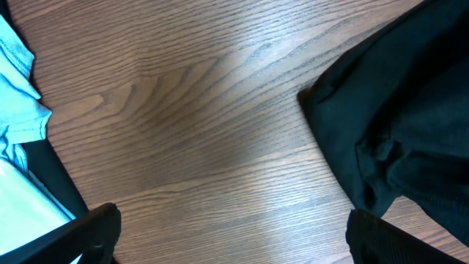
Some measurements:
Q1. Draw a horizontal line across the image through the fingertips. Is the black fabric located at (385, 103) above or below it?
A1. Above.

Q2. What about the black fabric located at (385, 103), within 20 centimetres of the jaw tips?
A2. No.

